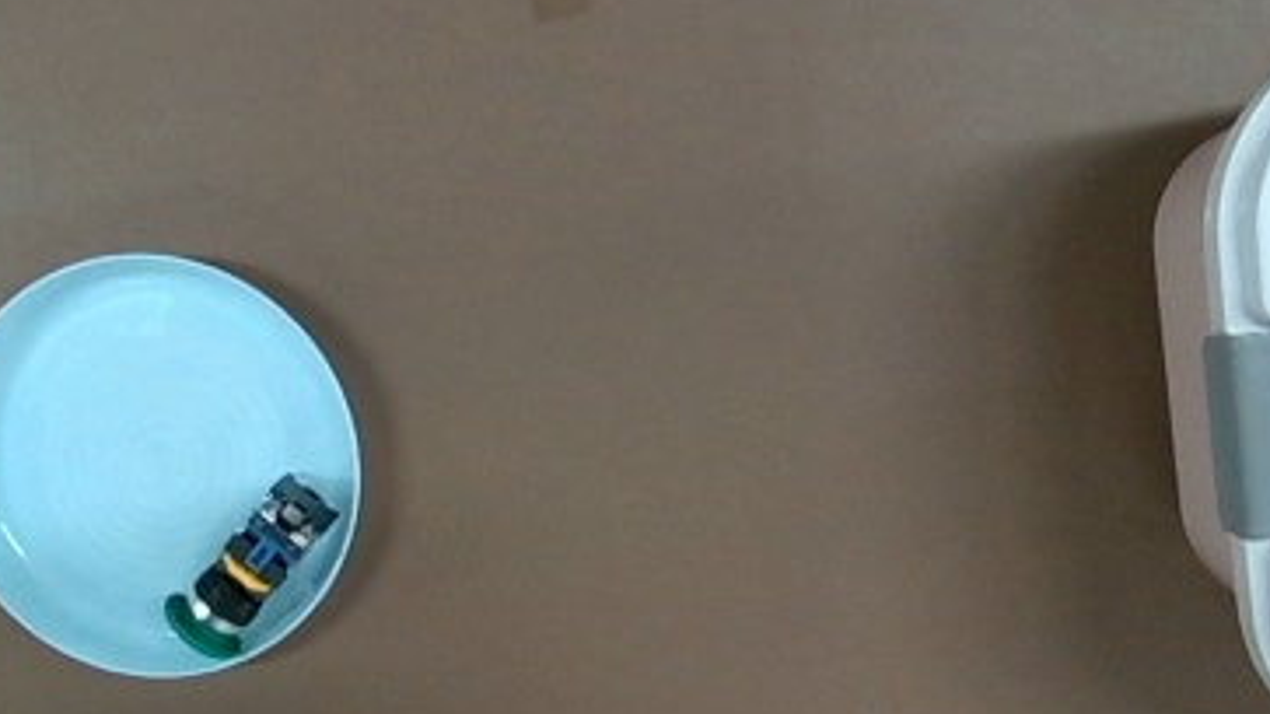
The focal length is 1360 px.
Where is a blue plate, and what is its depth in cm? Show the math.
Pixel: (141, 393)
Edges: (150, 257), (150, 677)
Size in the image = 677 - 257 = 420 px
Actual size: about 18.3 cm
Depth = focal length * actual size / size in the image = 1360 * 18.3 / 420 = 59.3 cm
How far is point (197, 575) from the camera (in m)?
0.602
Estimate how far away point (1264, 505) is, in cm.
41.5
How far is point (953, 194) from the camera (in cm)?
55.8
